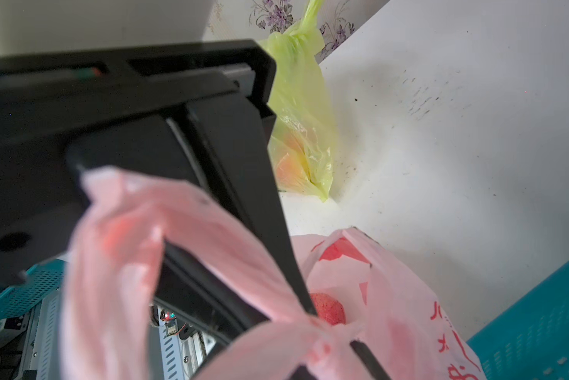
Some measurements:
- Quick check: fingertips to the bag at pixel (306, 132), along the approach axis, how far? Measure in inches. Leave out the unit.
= 12.7
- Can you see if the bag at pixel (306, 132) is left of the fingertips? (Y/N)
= N.
